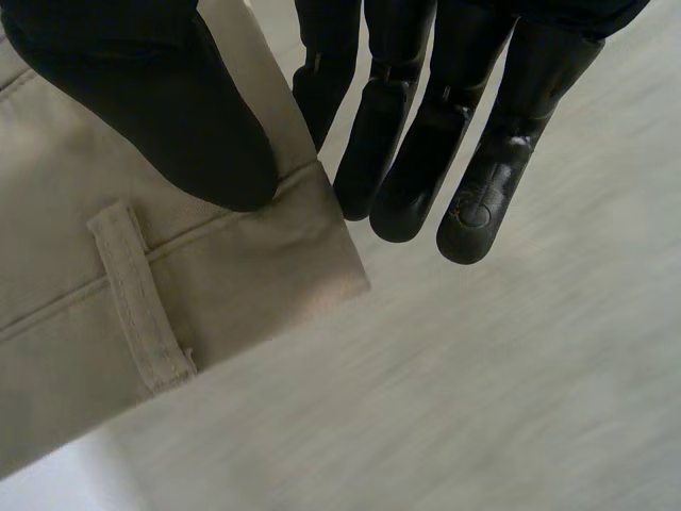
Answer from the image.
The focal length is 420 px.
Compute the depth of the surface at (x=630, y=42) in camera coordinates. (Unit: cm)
Estimated at 56.4 cm.

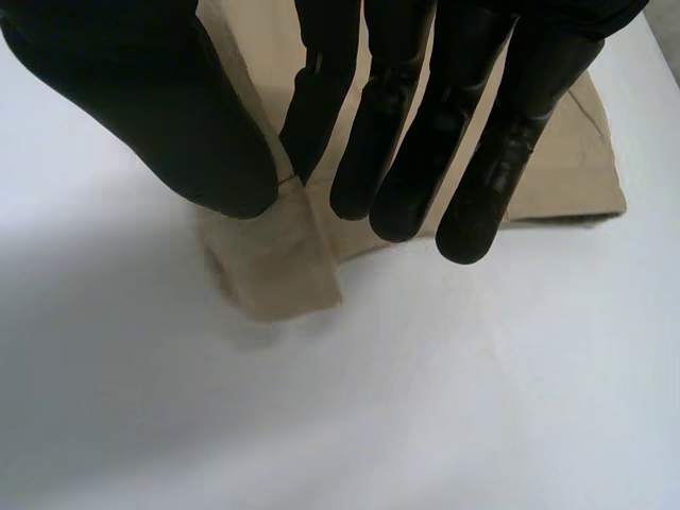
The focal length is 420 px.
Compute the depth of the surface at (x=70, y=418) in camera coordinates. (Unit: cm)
Estimated at 14.2 cm.

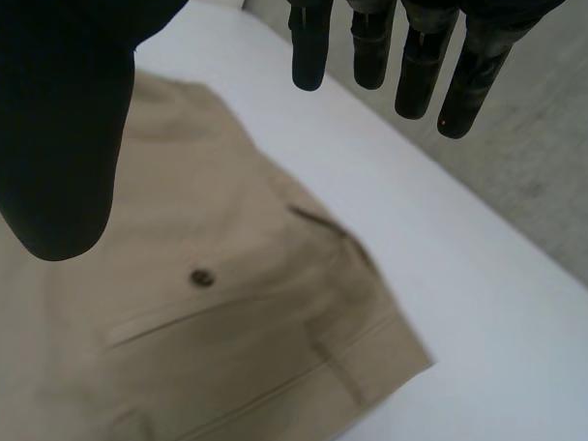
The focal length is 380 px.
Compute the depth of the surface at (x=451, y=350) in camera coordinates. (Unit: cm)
Estimated at 37.2 cm.

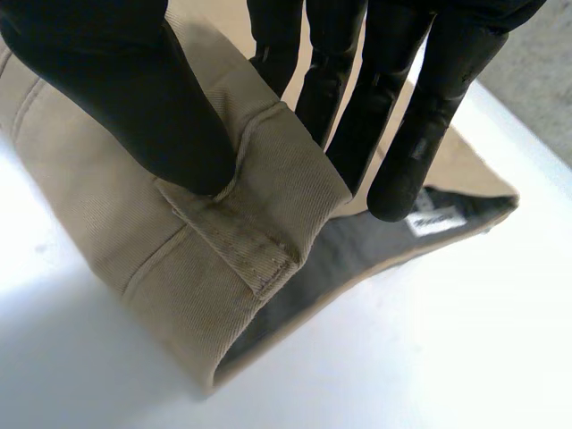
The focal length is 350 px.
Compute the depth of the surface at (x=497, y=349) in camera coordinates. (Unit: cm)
Estimated at 21.2 cm.

